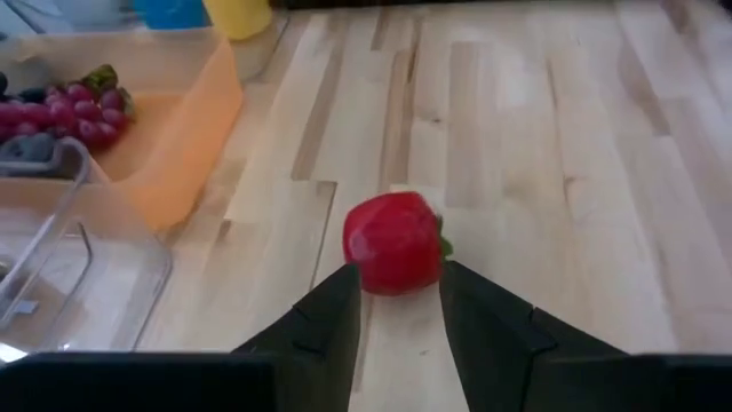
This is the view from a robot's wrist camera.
Input: In this image, how far are the gripper's fingertips from the strawberry?
Output: 9.4 cm.
Input: camera view, up or down, to get the fingers pointed at the orange tray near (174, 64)
Output: Up.
Input: What's the sideways correction so the jaws line up with the orange tray?
Output: Left by 21.1 cm.
Input: Determine if the end effector, advanced 74 cm along its pointing direction, would still be short of the orange tray.
Output: No.
